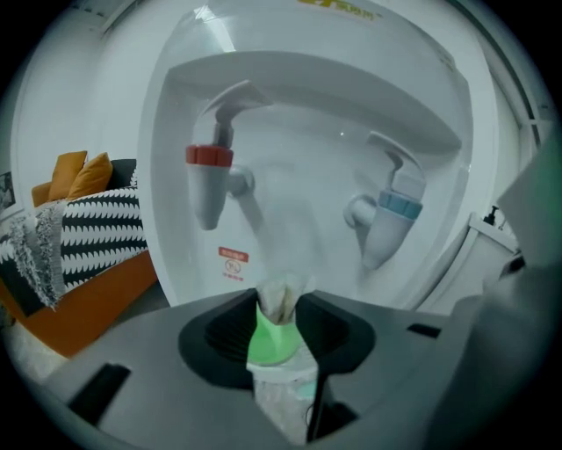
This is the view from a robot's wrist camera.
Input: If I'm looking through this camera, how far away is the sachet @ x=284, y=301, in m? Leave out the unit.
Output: 0.091
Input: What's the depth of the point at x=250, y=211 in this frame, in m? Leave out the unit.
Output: 0.117
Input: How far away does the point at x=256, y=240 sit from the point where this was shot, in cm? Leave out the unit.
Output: 12.6
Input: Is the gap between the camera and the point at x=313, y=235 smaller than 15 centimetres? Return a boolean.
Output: true
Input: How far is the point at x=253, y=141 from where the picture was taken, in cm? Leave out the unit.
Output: 9.7
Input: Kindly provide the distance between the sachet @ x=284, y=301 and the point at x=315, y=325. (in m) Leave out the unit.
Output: 0.029
